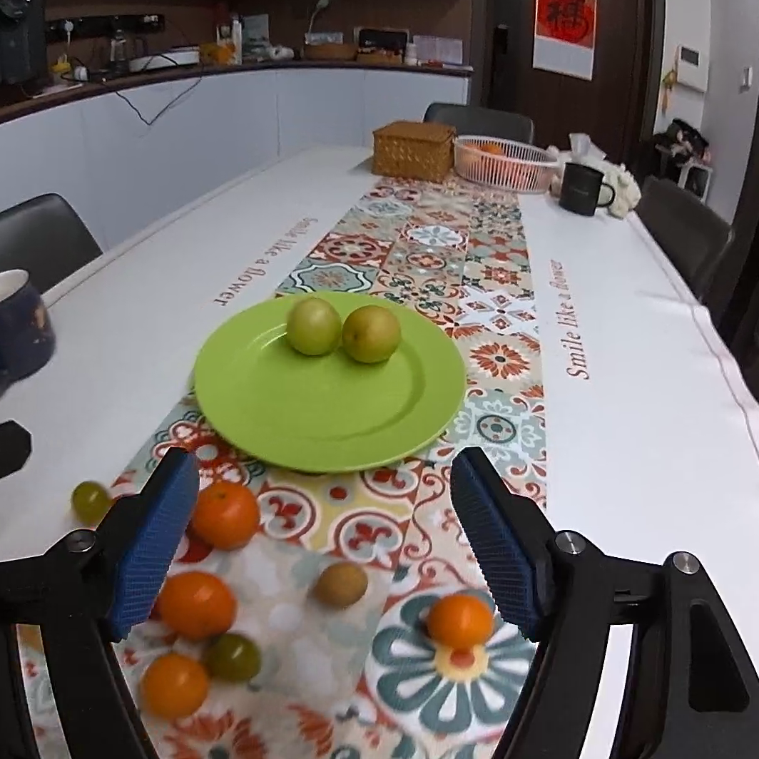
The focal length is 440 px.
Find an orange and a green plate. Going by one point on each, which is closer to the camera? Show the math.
Orange: at (197, 607), depth ≈ 17.6 cm
Green plate: at (332, 414), depth ≈ 32.4 cm
Depths: 17.6 < 32.4
Answer: orange
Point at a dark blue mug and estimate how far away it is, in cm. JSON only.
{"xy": [15, 342], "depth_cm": 33.3}
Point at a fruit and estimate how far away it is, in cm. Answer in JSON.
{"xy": [225, 516], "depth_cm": 22.4}
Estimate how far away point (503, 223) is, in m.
0.675
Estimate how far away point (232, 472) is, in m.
0.285
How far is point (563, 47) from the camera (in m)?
1.635
